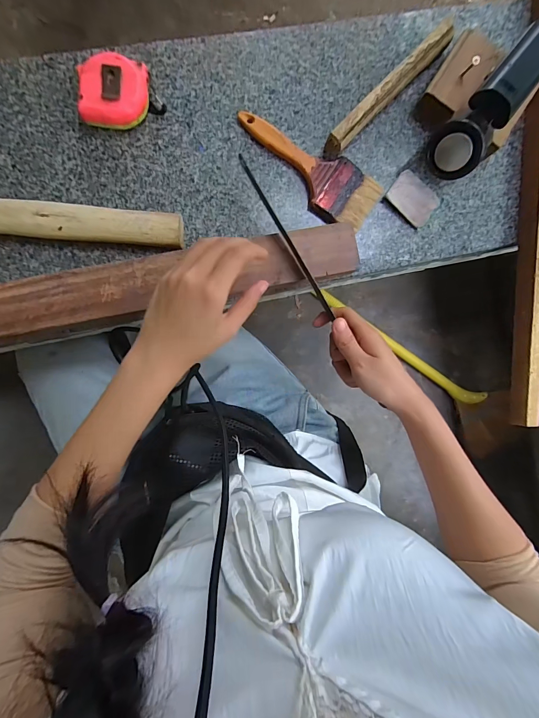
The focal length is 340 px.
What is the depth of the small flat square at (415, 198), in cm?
41.3
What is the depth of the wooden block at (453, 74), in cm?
39.8
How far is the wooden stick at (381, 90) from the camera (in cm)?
39.3
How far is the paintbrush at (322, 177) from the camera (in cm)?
39.6
